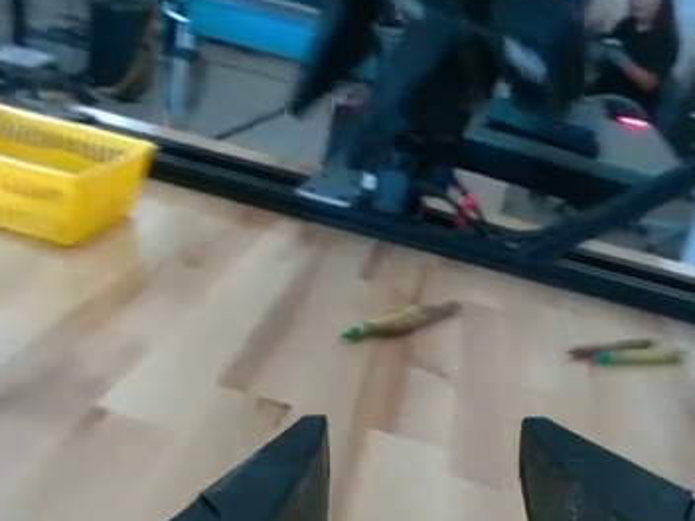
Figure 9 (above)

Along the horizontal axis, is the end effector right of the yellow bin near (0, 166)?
yes
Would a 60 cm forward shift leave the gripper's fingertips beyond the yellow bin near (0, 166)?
yes
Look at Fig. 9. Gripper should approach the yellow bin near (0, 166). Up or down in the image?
up
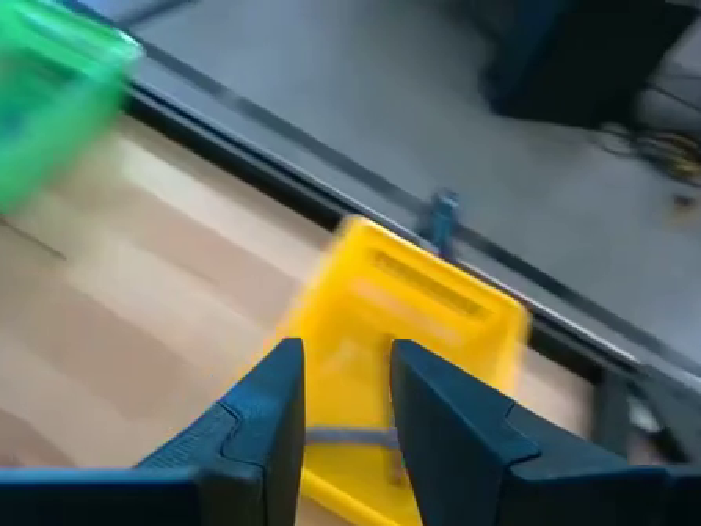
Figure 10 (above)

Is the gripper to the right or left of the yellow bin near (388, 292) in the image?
left
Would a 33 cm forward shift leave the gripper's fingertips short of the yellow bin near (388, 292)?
no
